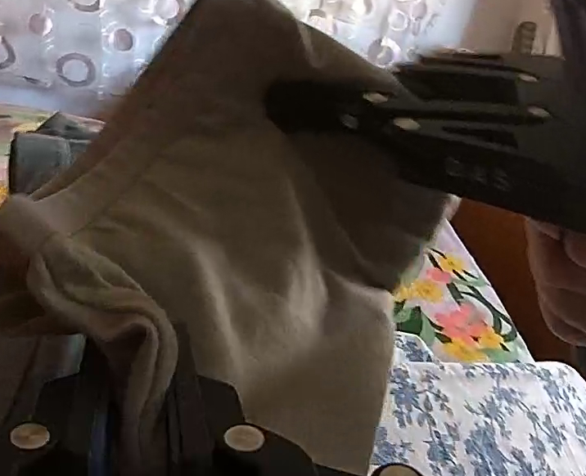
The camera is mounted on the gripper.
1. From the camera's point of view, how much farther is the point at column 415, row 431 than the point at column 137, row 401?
0.9 ft
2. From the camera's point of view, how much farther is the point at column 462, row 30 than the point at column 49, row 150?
6.2 ft
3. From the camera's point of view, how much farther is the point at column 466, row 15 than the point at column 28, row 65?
1.3 ft
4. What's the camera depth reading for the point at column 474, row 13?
6.9 ft
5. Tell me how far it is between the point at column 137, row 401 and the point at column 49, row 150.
0.6 ft
